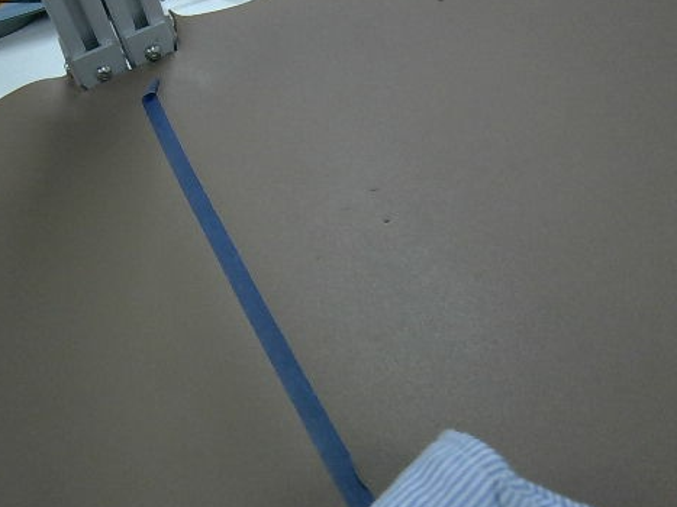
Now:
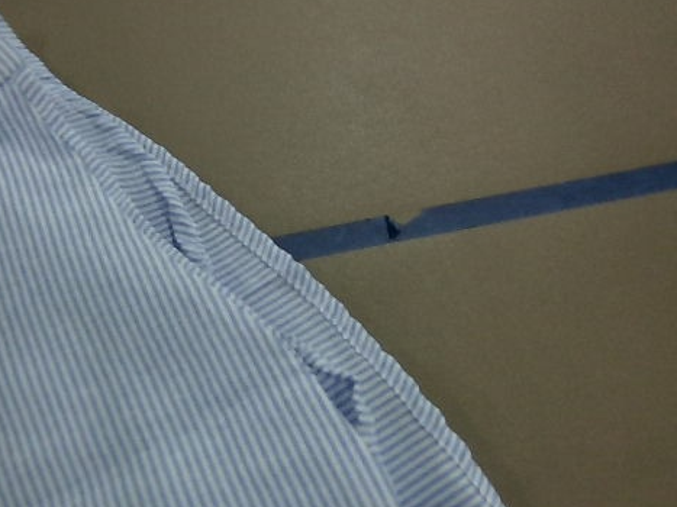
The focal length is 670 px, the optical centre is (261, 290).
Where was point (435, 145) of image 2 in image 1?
out of view
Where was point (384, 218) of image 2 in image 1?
out of view
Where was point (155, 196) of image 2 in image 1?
out of view
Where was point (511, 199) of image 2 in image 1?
out of view
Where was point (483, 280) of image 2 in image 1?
out of view
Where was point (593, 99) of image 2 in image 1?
out of view
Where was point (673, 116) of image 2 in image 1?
out of view
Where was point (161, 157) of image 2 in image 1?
out of view
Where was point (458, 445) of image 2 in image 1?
out of view
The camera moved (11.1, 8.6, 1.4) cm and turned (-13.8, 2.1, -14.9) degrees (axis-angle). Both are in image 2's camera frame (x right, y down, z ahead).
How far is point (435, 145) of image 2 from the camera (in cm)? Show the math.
Match in image 1: out of view, so can't triangulate
Estimated depth ≈ 22.4 cm
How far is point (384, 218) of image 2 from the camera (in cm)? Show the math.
Match in image 1: out of view, so can't triangulate
Estimated depth ≈ 21.5 cm
